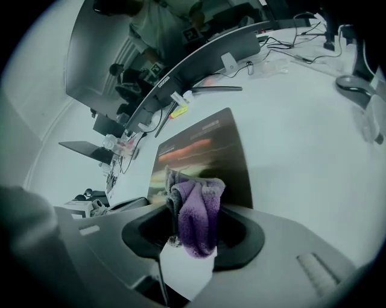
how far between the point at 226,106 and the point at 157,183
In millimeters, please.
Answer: From the point at 226,106 to the point at 157,183 it is 235 millimeters.
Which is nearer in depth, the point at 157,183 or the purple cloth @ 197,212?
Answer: Of the point at 157,183 and the purple cloth @ 197,212, the one in front from the camera's view is the purple cloth @ 197,212.
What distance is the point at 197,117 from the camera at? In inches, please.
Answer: The camera is separated from the point at 197,117 by 8.6 inches.
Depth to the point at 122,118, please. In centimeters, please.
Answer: The camera sees the point at 122,118 at a depth of 39.9 centimeters.
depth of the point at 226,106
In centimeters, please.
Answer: Relative to the camera, the point at 226,106 sits at a depth of 16.9 centimeters.
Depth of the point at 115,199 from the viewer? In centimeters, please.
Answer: Measured from the camera, the point at 115,199 is 48.9 centimeters away.
